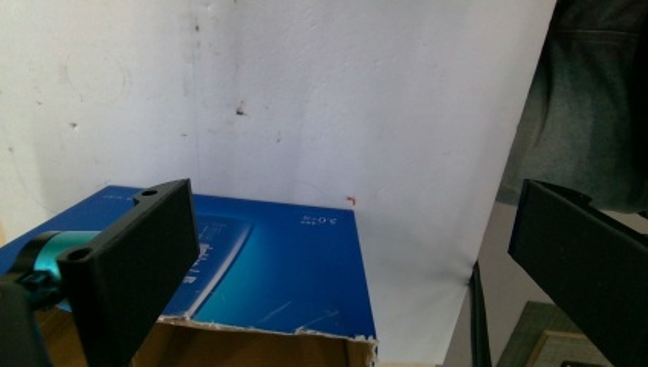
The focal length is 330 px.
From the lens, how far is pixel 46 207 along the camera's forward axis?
33.3cm

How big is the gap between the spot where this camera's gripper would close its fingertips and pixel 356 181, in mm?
214

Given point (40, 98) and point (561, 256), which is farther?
point (40, 98)

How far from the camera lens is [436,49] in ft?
0.930

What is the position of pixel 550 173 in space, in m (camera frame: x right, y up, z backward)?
(0.275, 0.012, -0.400)

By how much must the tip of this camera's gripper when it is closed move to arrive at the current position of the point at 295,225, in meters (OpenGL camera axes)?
(-0.035, -0.030, -0.180)

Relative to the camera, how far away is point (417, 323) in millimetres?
394

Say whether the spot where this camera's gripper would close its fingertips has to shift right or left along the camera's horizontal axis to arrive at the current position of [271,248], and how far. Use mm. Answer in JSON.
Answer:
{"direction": "left", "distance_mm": 50}

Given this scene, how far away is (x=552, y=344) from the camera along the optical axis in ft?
4.111

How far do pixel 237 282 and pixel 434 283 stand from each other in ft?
0.803

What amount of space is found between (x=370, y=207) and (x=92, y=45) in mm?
287

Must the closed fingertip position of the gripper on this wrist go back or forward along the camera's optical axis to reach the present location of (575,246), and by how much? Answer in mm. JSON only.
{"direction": "back", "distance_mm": 37}

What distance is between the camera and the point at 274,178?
12.75 inches

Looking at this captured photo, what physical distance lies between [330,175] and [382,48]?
0.403 feet

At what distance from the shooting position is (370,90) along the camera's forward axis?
0.969 ft

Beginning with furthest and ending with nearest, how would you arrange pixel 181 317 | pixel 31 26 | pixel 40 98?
pixel 40 98 > pixel 31 26 > pixel 181 317

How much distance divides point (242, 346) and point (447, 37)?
0.317m

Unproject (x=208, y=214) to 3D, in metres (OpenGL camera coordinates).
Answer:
(-0.102, -0.028, -0.293)

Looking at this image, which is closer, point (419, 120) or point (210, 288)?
point (210, 288)

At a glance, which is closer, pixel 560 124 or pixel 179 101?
pixel 179 101

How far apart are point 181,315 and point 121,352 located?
12.9 cm

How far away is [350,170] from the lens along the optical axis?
0.322m

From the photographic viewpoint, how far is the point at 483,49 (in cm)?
28.4

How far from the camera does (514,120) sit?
1.004 feet

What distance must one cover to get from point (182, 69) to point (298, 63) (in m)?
0.101

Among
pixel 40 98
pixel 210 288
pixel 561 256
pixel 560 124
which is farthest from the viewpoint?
pixel 560 124

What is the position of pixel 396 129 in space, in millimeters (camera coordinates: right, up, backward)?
(67, 51, -308)
